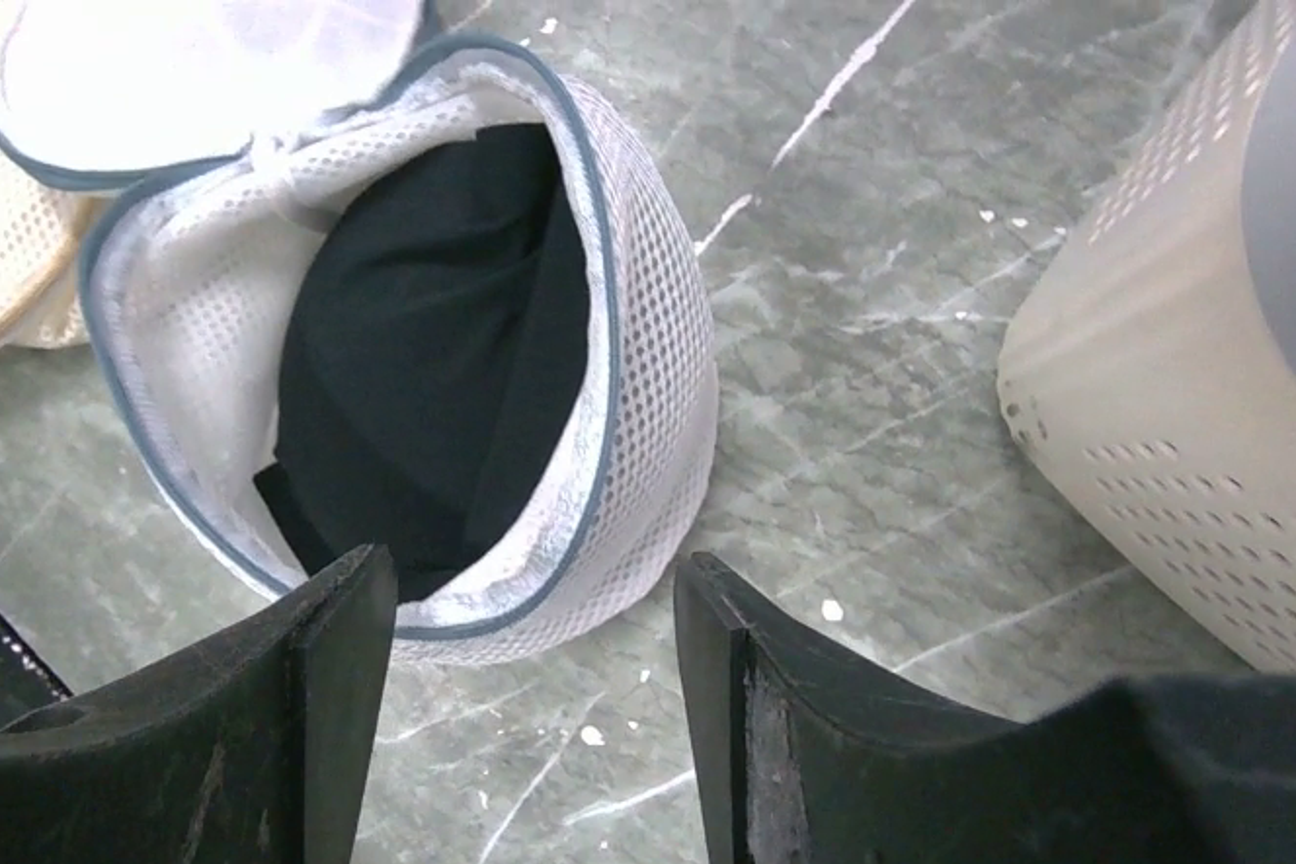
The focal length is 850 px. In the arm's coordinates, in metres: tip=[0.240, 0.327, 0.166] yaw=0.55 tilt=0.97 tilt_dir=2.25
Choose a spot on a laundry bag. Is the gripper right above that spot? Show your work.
Laundry bag: pixel (254, 176)
Where the gripper would land: (559, 566)
Gap right in the picture: about -0.098 m
Gap up in the picture: about 0.110 m
Picture right, in the arm's axes = (cos(yaw), sin(yaw)) = (cos(0.55), sin(0.55)) = (0.853, 0.523)
Picture up, in the arm's axes = (-sin(yaw), cos(yaw)) = (-0.523, 0.853)
Move = gap right * picture right + gap up * picture up = -0.098 * (0.853, 0.523) + 0.110 * (-0.523, 0.853) = (-0.141, 0.043) m
New position = tip + move = (0.240, 0.327) + (-0.141, 0.043) = (0.099, 0.370) m
Distance to move = sqrt((-0.141)^2 + 0.043^2) = 0.147 m
Lined up (within 0.02 m)? 0.147 >= 0.02, so no
